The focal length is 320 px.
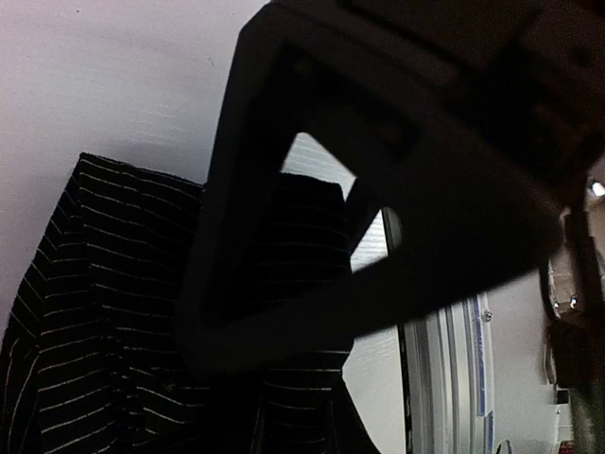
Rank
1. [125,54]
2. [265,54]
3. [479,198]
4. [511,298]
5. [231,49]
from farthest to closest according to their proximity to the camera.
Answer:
[511,298], [231,49], [125,54], [265,54], [479,198]

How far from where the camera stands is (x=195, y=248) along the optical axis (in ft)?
0.247

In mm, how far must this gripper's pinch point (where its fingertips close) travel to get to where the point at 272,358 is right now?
41

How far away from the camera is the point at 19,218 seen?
78 mm

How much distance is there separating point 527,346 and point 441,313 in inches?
9.68

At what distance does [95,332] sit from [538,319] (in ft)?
1.705

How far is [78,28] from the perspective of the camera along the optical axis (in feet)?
0.331

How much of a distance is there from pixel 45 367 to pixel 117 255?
43 millimetres

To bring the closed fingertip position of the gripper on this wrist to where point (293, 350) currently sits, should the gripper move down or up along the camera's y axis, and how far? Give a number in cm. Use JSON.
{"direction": "up", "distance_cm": 2.9}

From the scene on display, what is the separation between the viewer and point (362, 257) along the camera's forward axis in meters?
0.170

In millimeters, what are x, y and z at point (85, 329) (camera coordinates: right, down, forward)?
(-63, 33, 80)

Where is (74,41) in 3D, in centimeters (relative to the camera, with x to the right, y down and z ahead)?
(-9.2, -7.6, 9.9)

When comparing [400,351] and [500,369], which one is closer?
[400,351]

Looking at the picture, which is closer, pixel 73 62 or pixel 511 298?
pixel 73 62

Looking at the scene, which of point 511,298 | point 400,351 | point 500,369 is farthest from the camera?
point 511,298

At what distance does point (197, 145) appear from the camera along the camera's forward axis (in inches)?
4.97

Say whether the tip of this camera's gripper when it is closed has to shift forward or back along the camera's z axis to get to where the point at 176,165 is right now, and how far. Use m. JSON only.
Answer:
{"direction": "forward", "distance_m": 0.025}

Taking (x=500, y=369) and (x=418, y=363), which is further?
(x=500, y=369)

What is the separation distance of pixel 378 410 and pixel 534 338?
34.6 cm

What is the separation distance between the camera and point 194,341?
77 mm

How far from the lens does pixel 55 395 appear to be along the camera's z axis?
0.066m

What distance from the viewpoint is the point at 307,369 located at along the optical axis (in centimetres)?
8.0

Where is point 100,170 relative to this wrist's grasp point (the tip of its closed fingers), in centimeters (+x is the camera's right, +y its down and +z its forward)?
(-6.4, -7.0, 0.1)

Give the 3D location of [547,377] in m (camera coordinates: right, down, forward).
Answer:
(0.416, 0.256, 0.369)

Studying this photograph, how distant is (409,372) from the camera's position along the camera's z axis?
0.588ft

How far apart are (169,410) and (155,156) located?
3.54 inches
